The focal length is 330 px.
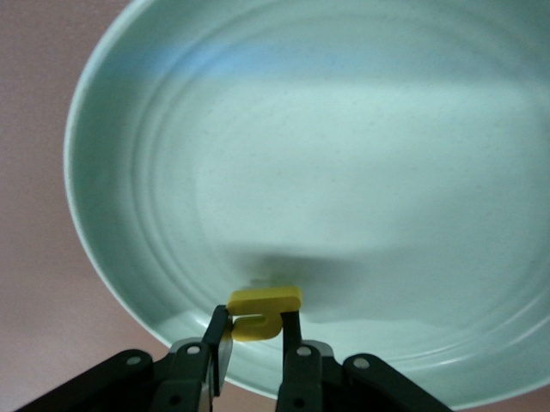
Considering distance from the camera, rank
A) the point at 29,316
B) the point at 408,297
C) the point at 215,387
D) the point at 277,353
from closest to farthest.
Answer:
the point at 215,387 → the point at 408,297 → the point at 277,353 → the point at 29,316

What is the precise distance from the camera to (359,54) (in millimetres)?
99

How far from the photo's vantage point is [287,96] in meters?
0.110

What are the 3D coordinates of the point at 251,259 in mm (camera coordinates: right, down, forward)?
(-12, 23, 154)

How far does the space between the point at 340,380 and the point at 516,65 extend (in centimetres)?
10.7

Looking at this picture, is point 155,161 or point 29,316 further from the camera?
point 29,316

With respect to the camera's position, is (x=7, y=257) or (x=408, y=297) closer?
(x=408, y=297)

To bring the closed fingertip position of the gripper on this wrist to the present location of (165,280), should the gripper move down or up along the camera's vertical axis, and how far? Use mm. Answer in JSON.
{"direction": "up", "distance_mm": 27}

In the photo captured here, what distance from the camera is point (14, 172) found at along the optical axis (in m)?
0.159

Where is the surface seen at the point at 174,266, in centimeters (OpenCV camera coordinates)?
(-5.1, 2.8, 16.2)

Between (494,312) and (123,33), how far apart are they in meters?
0.169

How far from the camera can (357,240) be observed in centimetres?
13.7

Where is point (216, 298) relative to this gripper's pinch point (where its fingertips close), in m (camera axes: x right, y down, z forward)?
(-0.020, -0.017, 0.005)

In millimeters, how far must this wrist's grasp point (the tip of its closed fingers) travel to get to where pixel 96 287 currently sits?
107

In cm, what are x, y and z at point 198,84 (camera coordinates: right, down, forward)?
(-2.6, -4.2, 11.2)

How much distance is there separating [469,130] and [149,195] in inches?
4.82

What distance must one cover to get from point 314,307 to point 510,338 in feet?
0.276

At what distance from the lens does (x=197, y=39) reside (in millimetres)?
99

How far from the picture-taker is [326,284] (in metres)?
0.154

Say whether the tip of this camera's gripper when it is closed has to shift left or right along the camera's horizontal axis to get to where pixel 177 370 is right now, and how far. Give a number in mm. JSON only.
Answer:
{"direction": "left", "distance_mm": 21}

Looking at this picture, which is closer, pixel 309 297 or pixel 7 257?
pixel 309 297

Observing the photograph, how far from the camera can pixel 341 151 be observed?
0.117 meters

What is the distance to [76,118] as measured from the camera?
101 millimetres

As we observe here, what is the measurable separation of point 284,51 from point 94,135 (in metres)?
0.068

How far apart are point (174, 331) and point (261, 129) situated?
112 mm

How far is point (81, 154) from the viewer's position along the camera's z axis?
0.366 ft

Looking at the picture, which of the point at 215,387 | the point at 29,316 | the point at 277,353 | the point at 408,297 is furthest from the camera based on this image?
the point at 29,316
